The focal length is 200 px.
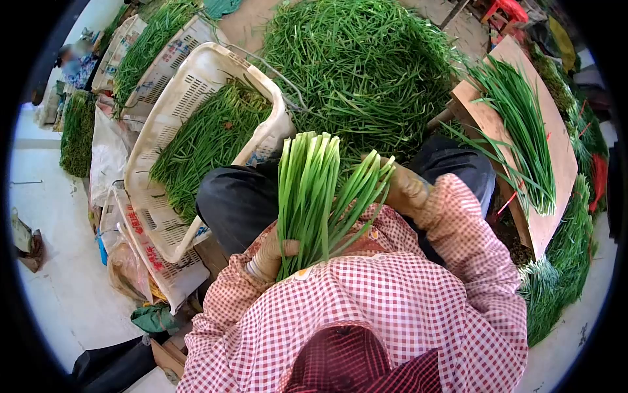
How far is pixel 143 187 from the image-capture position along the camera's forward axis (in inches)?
26.02

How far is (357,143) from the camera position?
69.0cm

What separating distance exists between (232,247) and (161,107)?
62.2 centimetres

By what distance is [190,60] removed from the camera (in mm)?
482

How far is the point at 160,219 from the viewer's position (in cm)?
64.8

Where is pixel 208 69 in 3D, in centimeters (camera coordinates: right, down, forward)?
(-41.7, -47.3, 58.6)

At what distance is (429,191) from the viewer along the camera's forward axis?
275mm

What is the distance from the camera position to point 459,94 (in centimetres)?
32.6

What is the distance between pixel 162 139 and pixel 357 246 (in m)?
0.869

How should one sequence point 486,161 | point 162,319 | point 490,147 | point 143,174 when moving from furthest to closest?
point 143,174 > point 162,319 > point 490,147 > point 486,161

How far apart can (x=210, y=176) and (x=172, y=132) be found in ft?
1.864

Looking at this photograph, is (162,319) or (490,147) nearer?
(490,147)

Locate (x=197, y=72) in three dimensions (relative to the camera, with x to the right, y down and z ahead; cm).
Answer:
(-44.5, -44.8, 56.1)

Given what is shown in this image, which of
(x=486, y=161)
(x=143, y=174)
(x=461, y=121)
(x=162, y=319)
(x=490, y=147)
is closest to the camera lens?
(x=486, y=161)

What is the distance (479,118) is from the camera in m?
0.321

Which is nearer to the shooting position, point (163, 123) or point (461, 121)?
point (461, 121)

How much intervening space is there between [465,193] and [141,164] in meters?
1.087

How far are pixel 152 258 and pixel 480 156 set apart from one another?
3.718ft

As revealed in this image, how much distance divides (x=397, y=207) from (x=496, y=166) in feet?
1.040

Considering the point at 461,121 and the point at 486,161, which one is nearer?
the point at 486,161

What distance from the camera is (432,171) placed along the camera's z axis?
1.214 feet

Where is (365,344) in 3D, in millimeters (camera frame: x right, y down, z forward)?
(49, 152, 154)

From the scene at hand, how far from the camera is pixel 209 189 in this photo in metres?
0.347
